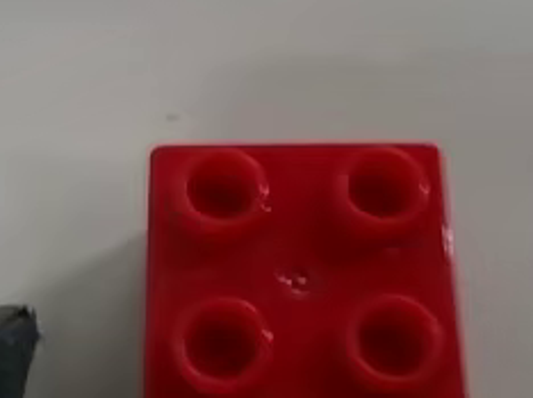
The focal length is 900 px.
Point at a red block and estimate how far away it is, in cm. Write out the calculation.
Pixel: (301, 305)
Endpoints: (146, 304), (456, 304)
Apparent size = 456 - 146 = 310 px
Real size: about 3.1 cm
Distance = focal length * real size / apparent size = 900 * 3.1 / 310 = 9.0 cm
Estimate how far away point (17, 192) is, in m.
0.12
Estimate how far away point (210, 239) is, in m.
0.09
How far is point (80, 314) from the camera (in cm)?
11.2
